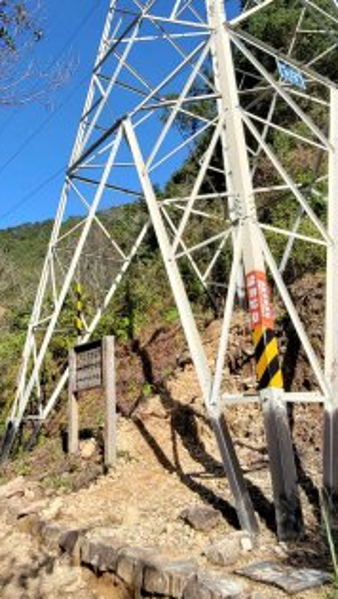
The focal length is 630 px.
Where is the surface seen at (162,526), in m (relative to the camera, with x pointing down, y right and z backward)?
(1.76, -0.07, -5.32)

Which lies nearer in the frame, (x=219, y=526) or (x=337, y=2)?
(x=219, y=526)

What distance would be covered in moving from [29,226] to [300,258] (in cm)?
3418

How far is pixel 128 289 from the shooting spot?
10790mm

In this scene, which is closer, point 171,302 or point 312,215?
point 312,215

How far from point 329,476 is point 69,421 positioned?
3.54 meters

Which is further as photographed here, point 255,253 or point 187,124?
point 187,124

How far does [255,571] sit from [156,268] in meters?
7.83

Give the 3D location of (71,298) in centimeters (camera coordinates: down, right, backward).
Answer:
(-3, -164, -1057)

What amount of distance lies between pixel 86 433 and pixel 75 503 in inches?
74.7

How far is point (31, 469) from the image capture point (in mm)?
7559

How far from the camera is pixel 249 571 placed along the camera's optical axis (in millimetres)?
4083

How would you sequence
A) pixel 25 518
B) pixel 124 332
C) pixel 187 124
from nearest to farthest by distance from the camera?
pixel 25 518 → pixel 124 332 → pixel 187 124

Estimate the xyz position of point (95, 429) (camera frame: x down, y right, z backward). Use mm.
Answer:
(1577, -917, -8099)

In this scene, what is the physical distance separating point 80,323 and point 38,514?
119 inches

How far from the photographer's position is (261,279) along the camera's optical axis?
16.7 ft

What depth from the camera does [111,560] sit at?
4.75 meters

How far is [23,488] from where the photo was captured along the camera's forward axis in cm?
699

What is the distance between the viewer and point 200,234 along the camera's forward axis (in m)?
13.6

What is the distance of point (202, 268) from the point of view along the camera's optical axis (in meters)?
12.0

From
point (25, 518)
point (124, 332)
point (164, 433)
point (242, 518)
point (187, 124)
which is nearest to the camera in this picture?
point (242, 518)

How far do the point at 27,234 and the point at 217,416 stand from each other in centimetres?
3581

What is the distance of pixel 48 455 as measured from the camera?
7.70 metres
